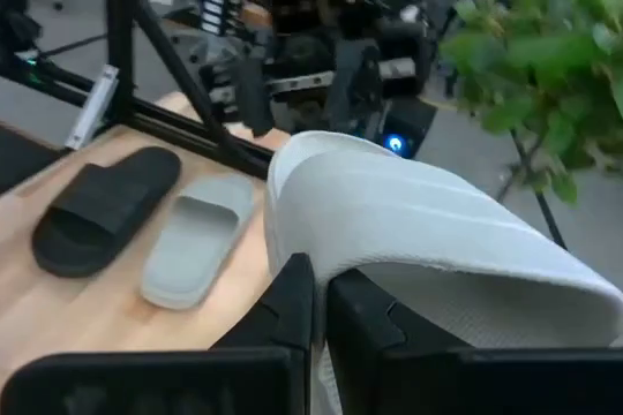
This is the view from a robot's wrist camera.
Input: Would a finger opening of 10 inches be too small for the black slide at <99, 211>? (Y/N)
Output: N.
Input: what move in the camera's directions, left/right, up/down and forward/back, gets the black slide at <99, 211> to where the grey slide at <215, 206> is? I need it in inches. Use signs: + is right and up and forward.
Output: 5.0, 0.2, 2.8
